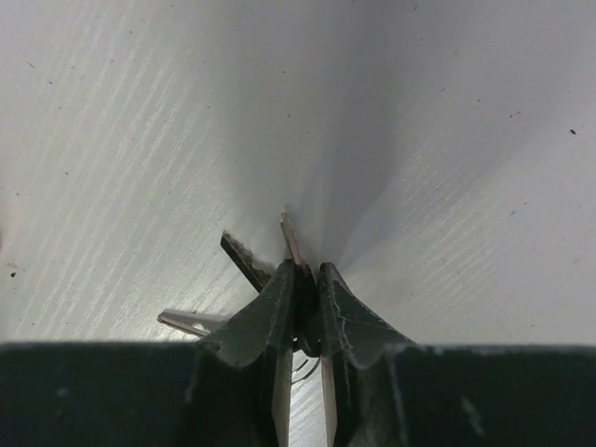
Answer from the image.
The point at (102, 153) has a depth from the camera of 13 cm.
